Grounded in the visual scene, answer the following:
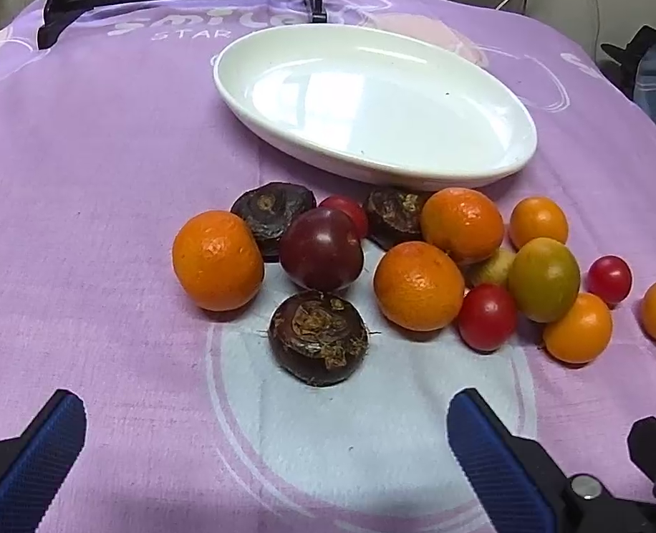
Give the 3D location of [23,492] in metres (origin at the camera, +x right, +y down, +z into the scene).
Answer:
(-0.059, 0.046, 0.063)

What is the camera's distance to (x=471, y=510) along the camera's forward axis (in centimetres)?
15.4

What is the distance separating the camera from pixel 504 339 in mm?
200

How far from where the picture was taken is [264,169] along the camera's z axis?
0.906 ft

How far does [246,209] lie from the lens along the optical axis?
0.224 meters

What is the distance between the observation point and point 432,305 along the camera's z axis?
191mm

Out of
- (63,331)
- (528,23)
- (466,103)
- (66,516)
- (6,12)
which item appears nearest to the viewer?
(66,516)

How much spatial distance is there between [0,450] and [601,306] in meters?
0.248

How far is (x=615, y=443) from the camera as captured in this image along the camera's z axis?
0.588 ft

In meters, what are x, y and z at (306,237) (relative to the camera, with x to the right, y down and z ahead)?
(-0.009, -0.013, 0.194)

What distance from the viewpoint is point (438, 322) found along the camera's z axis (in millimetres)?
196

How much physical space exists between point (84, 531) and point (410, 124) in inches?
13.20

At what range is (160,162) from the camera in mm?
271

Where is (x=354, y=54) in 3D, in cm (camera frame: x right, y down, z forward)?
(3.1, -20.7, 39.6)

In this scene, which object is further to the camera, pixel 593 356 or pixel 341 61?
pixel 341 61

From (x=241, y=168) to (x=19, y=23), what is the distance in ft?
1.630

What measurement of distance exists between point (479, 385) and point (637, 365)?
117 mm

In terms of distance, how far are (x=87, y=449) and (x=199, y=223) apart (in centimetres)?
10.9

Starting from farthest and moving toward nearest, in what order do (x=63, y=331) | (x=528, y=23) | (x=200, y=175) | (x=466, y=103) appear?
1. (x=528, y=23)
2. (x=466, y=103)
3. (x=200, y=175)
4. (x=63, y=331)

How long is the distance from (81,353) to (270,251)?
106 mm

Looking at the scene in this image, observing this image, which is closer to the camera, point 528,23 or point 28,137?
point 28,137

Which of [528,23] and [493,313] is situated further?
[528,23]

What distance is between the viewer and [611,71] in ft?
3.605
